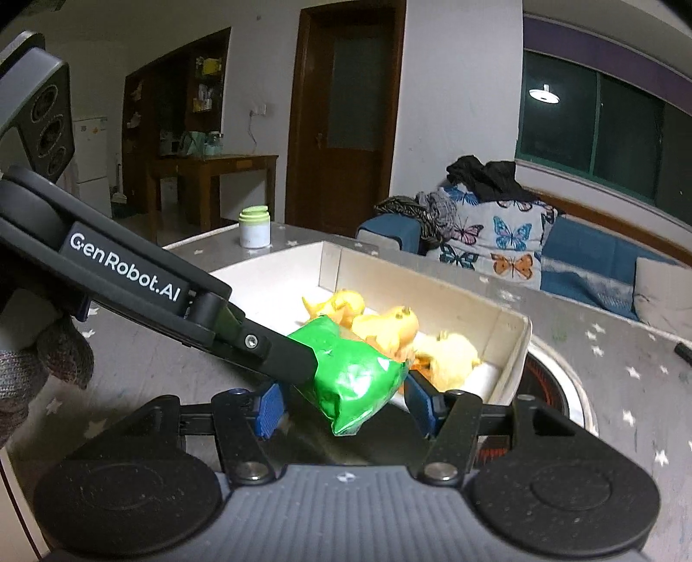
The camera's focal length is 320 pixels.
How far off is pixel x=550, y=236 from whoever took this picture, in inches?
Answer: It's about 59.7 inches away.
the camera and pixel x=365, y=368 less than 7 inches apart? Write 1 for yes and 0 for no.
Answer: 1
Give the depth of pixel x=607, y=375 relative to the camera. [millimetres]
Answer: Its depth is about 306 millimetres.
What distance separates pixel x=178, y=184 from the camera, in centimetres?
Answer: Estimated at 347.0 centimetres.
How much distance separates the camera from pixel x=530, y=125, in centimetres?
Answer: Close to 190.2 centimetres.
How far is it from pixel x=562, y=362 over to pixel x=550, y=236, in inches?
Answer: Straight line: 60.4 inches.
